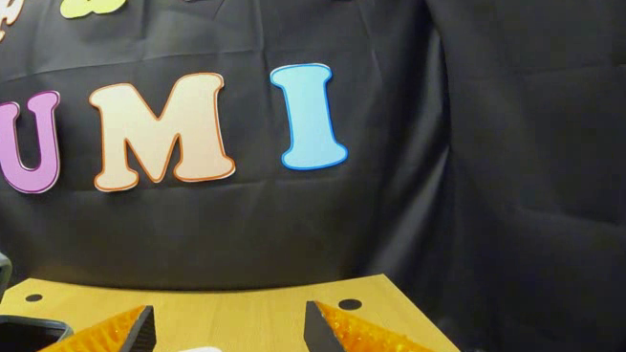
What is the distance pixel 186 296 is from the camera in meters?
0.719

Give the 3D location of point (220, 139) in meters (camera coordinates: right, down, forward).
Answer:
(-0.230, -0.106, 0.737)

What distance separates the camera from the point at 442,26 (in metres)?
0.894

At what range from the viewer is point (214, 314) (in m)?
0.641

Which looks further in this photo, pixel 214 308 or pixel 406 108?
pixel 406 108

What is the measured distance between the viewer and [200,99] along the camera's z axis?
0.729 metres

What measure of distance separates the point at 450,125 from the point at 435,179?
205mm

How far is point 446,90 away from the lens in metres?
0.915

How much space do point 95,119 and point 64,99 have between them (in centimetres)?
13.3

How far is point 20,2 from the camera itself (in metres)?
0.551

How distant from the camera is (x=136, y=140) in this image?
2.212 feet

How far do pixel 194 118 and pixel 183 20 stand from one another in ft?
1.188

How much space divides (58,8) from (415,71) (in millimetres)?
1216

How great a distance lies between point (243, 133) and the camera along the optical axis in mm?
754

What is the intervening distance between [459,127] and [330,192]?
1.625ft

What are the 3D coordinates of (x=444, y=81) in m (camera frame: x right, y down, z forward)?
(0.459, -0.341, 0.913)

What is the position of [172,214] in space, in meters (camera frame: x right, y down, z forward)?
(-0.348, 0.113, 0.703)

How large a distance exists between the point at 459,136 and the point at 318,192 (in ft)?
1.672

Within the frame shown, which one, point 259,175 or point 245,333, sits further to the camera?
point 259,175

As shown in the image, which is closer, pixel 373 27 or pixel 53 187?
pixel 53 187

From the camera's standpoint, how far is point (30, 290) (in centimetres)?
56.1
